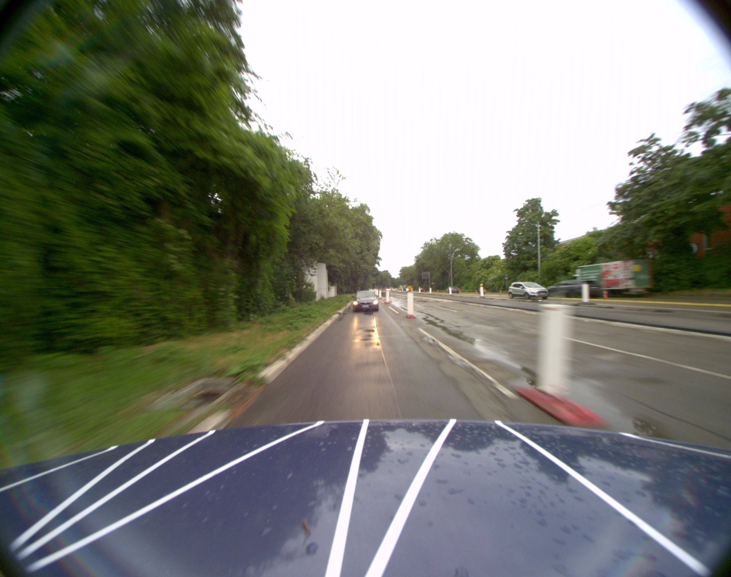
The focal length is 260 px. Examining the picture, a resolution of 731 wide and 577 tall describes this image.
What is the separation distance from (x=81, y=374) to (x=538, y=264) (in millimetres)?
43584

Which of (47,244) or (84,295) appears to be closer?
(47,244)

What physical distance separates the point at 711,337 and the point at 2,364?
50.8 feet

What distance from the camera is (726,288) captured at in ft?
58.3

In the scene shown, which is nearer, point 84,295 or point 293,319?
point 84,295

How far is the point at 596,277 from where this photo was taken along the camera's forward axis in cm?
2272

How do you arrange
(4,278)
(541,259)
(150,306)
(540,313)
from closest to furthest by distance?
(4,278)
(150,306)
(540,313)
(541,259)

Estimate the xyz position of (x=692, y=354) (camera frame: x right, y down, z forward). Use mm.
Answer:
(7414, 1434, 5838)

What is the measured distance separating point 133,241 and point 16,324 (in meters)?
2.30

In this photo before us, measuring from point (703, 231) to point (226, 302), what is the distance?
2972 centimetres

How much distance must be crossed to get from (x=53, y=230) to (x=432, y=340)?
9.06 meters

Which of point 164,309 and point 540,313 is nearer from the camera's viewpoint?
point 164,309

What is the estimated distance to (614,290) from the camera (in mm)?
21157

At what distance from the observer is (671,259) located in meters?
19.6

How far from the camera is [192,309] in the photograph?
273 inches

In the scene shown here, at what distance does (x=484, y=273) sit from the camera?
53.8 metres

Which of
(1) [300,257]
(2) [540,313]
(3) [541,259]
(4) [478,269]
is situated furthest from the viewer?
(4) [478,269]

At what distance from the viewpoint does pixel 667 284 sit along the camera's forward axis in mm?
19881

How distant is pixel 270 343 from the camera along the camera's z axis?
720 centimetres

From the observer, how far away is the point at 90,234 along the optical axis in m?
5.19

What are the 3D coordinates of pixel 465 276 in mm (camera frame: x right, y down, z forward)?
(26659, -3916, 69401)

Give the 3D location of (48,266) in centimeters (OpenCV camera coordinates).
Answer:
(-582, -46, 470)

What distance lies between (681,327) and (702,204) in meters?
19.7
